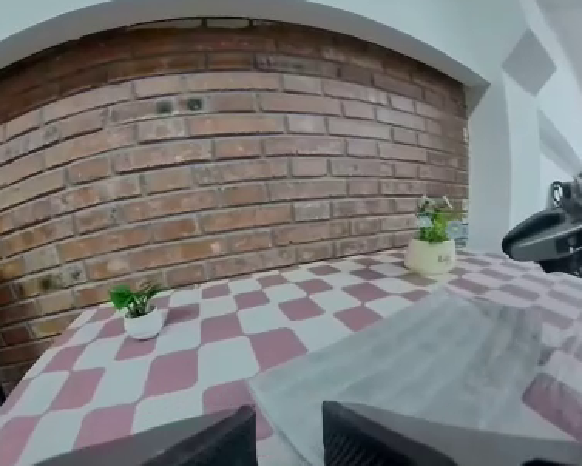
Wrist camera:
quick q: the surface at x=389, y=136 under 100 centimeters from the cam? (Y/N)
Y
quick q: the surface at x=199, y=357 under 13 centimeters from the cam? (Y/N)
N
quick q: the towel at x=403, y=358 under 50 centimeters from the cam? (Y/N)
Y
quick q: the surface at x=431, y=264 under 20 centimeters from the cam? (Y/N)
N
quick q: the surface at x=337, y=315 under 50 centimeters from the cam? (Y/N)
Y
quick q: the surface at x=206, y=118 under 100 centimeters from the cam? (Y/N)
Y
